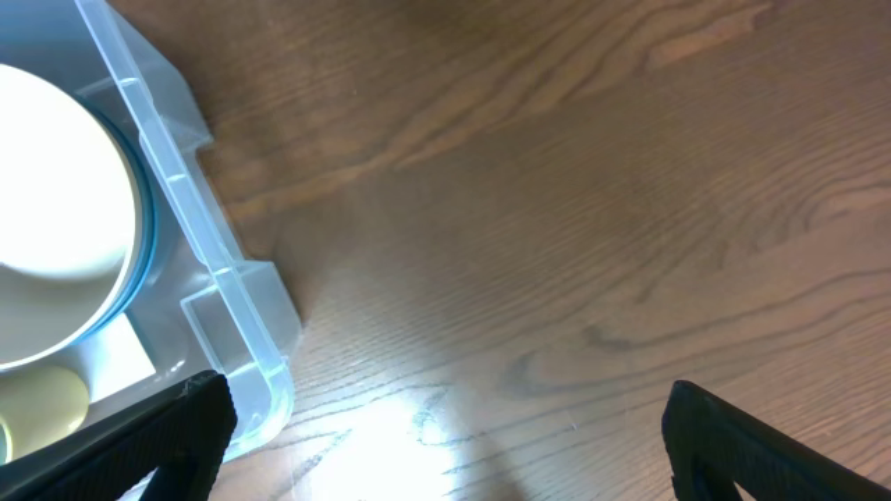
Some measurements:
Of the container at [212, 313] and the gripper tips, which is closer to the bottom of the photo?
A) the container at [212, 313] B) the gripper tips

B)

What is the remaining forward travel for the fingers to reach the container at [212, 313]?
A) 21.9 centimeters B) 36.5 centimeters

A)

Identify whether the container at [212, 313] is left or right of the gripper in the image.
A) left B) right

A)

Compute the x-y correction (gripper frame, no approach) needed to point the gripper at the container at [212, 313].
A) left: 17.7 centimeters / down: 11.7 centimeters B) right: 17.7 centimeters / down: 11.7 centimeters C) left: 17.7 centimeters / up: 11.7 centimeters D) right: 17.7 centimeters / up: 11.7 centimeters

A)

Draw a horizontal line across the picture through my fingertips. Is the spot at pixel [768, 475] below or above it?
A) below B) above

A)

